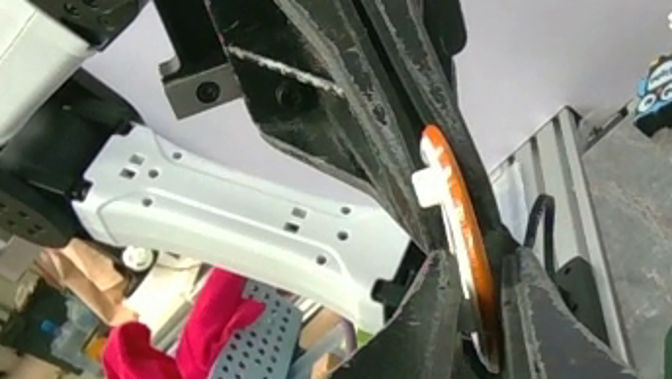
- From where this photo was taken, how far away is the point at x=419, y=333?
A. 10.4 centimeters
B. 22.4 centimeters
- A
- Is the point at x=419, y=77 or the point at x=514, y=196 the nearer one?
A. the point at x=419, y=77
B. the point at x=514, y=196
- A
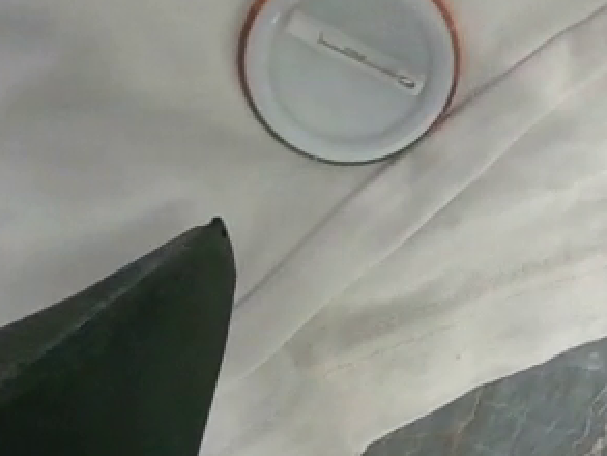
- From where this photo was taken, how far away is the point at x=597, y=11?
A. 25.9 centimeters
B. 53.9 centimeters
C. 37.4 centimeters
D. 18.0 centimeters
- D
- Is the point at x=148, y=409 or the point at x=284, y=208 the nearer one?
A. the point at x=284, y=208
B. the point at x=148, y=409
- B
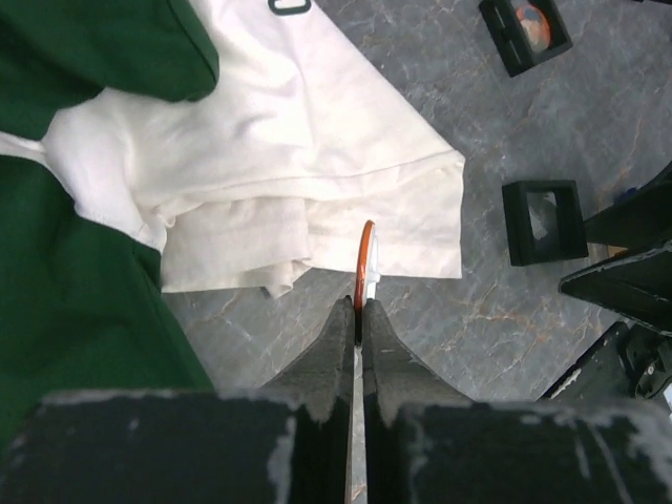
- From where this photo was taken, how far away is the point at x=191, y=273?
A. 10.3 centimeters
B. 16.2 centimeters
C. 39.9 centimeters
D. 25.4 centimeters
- D
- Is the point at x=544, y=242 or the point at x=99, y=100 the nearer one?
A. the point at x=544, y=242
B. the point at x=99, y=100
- B
